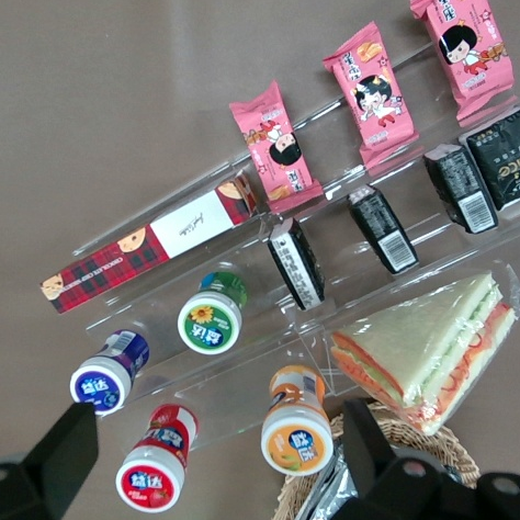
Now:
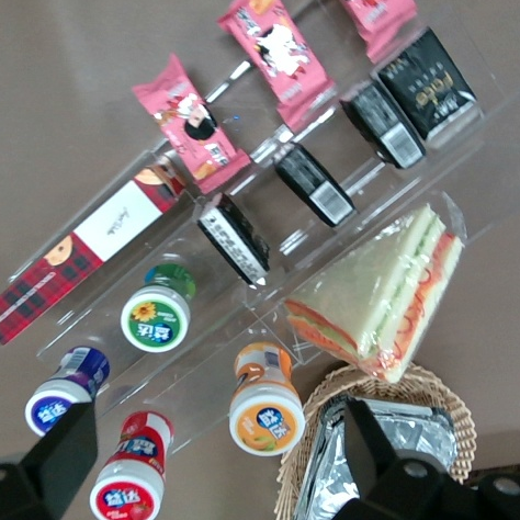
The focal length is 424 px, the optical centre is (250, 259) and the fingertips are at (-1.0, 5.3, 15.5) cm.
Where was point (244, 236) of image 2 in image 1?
[307, 264]
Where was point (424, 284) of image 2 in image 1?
[473, 348]
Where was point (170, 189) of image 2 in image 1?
[247, 205]
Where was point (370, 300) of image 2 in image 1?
[422, 353]
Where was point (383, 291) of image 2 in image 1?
[435, 347]
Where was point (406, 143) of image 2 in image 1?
[481, 210]
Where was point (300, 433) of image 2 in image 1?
[325, 461]
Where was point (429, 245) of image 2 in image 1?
[484, 311]
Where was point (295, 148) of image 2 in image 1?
[374, 194]
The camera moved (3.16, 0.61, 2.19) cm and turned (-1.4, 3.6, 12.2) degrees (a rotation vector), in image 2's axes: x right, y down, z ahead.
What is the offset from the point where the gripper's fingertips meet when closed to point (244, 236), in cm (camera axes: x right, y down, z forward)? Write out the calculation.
Same point in image 1: (307, 264)
Lens distortion: small
Without the rotation = (307, 264) rotated by (1.4, -3.6, -12.2) degrees = (279, 244)
Disparity in x = 279 − 244 = 35 px
Pixels from centre = 279 − 250 = 29 px
Depth = (focal length × move right − pixels from centre × move ahead) ÷ disparity = (424 × 3.16 − 29 × 2.19) ÷ 35 = (1339.84 − 63.51) ÷ 35 = 1276.33 ÷ 35 = 36.5 cm
Right of the camera = (x − centre x) × depth ÷ focal length = (244 − 250) × 36.5 ÷ 424 = -0.5 cm
Down from the camera = (y − centre y) × depth ÷ focal length = (236 − 259) × 36.5 ÷ 424 = -2.0 cm
From the fingertips = (right, down, depth) − fingertips = (-0.5, -2.0, 36.5) − (-1.0, 5.3, 15.5) = (0.5, -7.3, 21.0) cm
Would the fingertips close on that exact spot? no
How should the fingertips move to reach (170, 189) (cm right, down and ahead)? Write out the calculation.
Same point in image 1: (247, 205)
Lens distortion: small
Without the rotation = (247, 205) rotated by (1.4, -3.6, -12.2) degrees = (208, 199)
Disparity in x = 208 − 170 = 38 px
Pixels from centre = 208 − 250 = -42 px
Depth = (focal length × move right − pixels from centre × move ahead) ÷ disparity = (424 × 3.16 − (-42) × 2.19) ÷ 38 = (1339.84 − (-91.98)) ÷ 38 = 1431.82 ÷ 38 = 37.7 cm
Right of the camera = (x − centre x) × depth ÷ focal length = (170 − 250) × 37.7 ÷ 424 = -7.1 cm
Down from the camera = (y − centre y) × depth ÷ focal length = (189 − 259) × 37.7 ÷ 424 = -6.2 cm
From the fingertips = (right, down, depth) − fingertips = (-7.1, -6.2, 37.7) − (-1.0, 5.3, 15.5) = (-6.1, -11.5, 22.2) cm
Would the fingertips close on that exact spot? no
